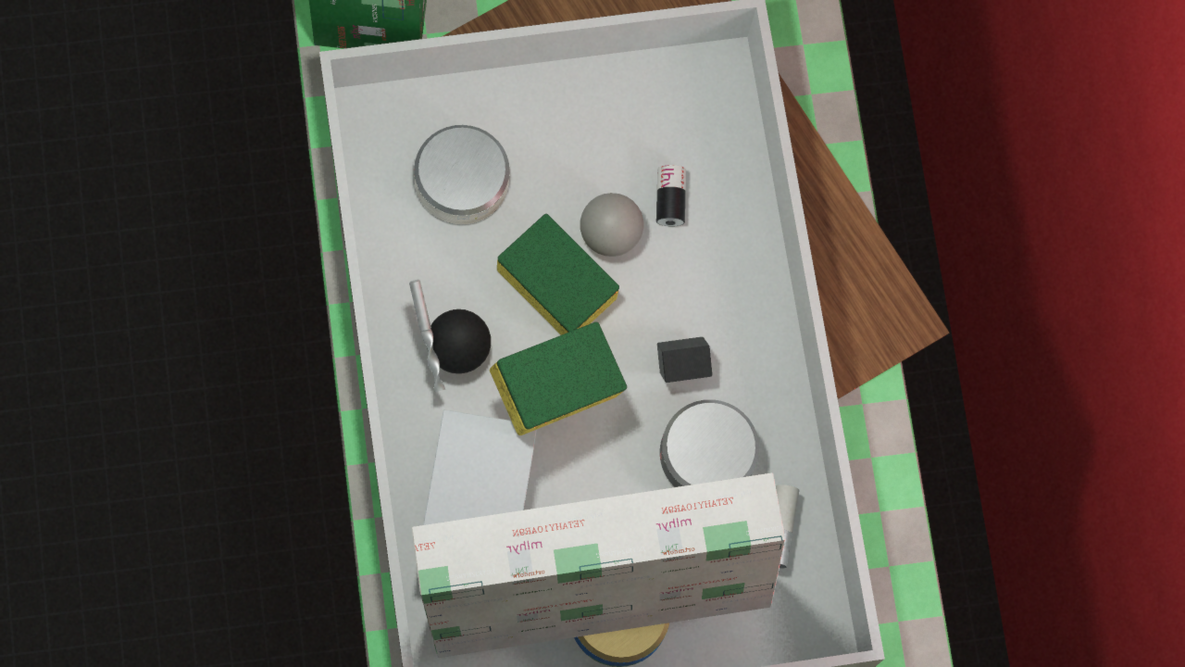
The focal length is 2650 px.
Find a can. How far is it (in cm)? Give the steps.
Location: (708, 444)
Edges: (660, 448), (756, 433)
Span in pixels = √((756 − 660)² + (448 − 433)²) = 97 px
Actual span ≈ 8.5 cm
Depth = focal length × actual span ÷ span in pixels = 2650 × 8.5 ÷ 97 = 232.2 cm
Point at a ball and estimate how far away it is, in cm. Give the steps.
Location: (460, 341)
Edges: (450, 311), (472, 369)
Span in pixels = √((472 − 450)² + (369 − 311)²) = 62 px
Actual span ≈ 5.5 cm
Depth = focal length × actual span ÷ span in pixels = 2650 × 5.5 ÷ 62 = 235.1 cm
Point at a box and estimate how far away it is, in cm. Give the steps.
Location: (600, 565)
Edges: (420, 593), (784, 538)
Span in pixels = √((784 − 420)² + (593 − 538)²) = 368 px
Actual span ≈ 28.5 cm
Depth = focal length × actual span ÷ span in pixels = 2650 × 28.5 ÷ 368 = 205.2 cm
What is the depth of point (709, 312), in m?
2.367
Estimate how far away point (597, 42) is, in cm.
239.2
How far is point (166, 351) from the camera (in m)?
3.229
